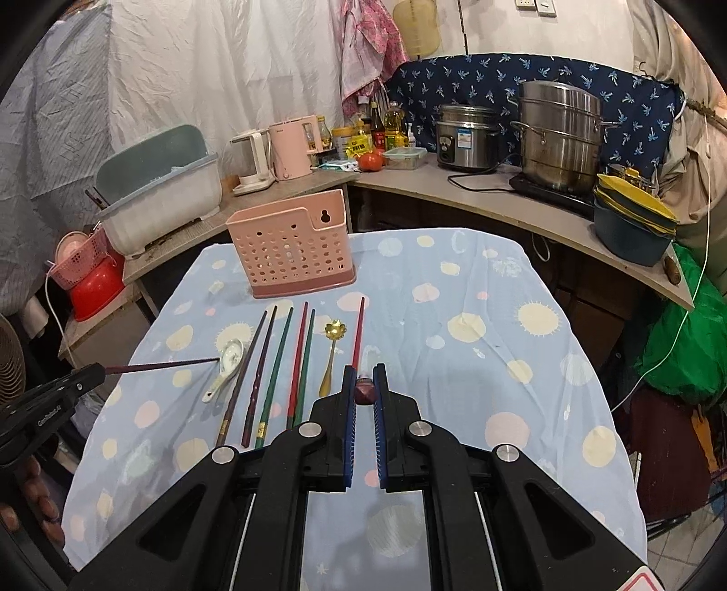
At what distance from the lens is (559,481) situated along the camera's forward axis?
0.583ft

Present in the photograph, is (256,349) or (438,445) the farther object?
(256,349)

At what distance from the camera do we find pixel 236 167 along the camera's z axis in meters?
0.937

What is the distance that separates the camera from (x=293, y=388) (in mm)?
310

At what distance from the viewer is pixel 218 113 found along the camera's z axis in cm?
76.3

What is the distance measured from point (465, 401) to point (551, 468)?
0.120 meters

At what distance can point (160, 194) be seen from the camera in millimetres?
568

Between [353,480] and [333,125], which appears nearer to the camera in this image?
[353,480]

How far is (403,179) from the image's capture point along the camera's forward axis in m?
0.870

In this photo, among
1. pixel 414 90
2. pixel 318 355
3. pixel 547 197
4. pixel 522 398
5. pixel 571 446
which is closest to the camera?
pixel 571 446

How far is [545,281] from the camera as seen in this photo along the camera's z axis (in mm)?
686

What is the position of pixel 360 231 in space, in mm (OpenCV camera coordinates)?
(-20, -310, 1151)

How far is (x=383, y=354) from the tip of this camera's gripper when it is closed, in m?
0.212

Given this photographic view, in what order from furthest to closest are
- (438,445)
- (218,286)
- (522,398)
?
(218,286), (522,398), (438,445)

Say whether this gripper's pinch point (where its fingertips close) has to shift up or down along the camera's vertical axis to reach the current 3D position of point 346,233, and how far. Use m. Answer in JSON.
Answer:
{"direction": "up", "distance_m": 0.147}

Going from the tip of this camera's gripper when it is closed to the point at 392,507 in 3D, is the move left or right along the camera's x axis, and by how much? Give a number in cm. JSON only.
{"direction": "right", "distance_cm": 2.2}

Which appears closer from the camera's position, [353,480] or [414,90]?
[353,480]

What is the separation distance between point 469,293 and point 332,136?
1027mm

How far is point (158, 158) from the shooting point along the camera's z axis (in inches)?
25.44

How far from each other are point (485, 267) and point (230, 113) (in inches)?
40.92

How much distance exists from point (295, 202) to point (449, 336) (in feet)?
1.032

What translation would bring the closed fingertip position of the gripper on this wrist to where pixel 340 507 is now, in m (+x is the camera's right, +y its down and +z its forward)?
(-0.023, 0.142, 0.073)

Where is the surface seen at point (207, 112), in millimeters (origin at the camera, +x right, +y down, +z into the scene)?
(-579, -710, 733)

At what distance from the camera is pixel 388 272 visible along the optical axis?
18.74 inches

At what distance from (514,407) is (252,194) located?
94.7 centimetres

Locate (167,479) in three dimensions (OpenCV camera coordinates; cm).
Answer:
(-22.2, 19.5, 21.1)

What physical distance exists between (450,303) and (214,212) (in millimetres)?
737
